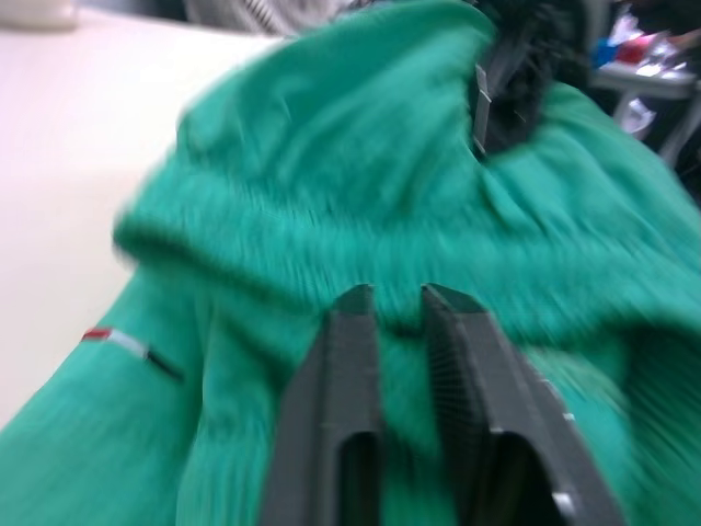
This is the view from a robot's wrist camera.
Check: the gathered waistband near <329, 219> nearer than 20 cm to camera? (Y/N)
Y.
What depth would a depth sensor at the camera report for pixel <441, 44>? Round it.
Maybe 13 cm.
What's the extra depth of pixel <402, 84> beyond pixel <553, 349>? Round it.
3 cm more distance.
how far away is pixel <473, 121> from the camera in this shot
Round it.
Roughly 13 cm.
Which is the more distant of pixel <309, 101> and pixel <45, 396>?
Pixel <309, 101> is further away.
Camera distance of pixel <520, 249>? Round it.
Its depth is about 10 cm.
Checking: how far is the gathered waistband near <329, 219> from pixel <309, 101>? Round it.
4 cm
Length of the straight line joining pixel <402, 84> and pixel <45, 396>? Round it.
Close to 12 cm.
